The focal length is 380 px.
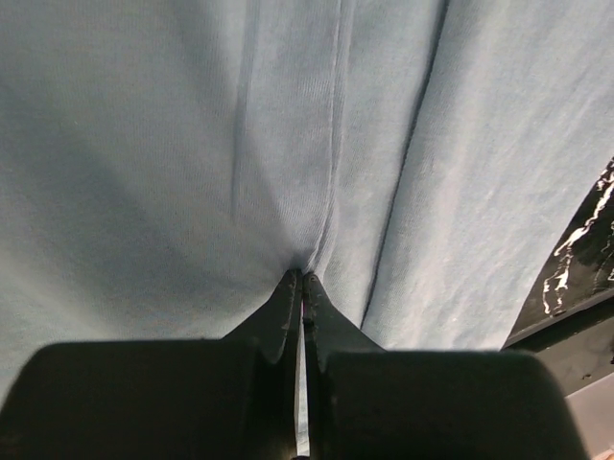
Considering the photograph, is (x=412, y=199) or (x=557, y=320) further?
(x=557, y=320)

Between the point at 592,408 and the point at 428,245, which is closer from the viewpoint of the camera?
the point at 428,245

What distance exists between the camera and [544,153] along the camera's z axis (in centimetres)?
16.2

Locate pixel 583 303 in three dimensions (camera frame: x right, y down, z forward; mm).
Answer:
(200, 51, 268)

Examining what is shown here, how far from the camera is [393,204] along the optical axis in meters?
0.15

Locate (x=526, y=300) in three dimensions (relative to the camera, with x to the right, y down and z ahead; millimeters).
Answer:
(136, 42, 232)

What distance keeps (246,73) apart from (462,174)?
9.5 cm

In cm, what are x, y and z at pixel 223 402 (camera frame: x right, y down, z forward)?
(-0.7, 1.4, 3.1)

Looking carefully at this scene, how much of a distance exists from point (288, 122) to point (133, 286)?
78 millimetres

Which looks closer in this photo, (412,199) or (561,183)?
(412,199)

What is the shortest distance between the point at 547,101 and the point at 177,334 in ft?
0.57

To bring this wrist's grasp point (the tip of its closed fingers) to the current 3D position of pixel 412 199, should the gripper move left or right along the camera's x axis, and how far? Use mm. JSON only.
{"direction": "right", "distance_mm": 43}

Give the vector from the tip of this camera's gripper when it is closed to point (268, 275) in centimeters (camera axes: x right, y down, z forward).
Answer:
(-1.4, -0.3, -0.2)

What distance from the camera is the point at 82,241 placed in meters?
0.12

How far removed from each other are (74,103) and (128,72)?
0.052 feet

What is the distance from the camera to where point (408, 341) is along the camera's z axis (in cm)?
20.3

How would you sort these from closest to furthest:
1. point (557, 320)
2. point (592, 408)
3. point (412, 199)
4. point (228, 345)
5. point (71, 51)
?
point (228, 345) → point (71, 51) → point (412, 199) → point (557, 320) → point (592, 408)

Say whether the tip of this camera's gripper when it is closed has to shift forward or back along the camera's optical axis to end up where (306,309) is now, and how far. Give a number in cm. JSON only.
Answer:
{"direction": "back", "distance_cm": 4.2}

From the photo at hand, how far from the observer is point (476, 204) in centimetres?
16.3

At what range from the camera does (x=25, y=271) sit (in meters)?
0.11

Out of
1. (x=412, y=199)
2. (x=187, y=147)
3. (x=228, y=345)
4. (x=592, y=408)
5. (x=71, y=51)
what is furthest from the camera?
(x=592, y=408)

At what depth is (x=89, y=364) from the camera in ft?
0.11

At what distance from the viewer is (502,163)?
0.16 metres

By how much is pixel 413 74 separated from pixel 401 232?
0.203 ft

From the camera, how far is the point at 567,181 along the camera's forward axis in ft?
0.58

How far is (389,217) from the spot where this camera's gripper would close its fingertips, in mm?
44

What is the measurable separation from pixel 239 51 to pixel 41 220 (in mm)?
75
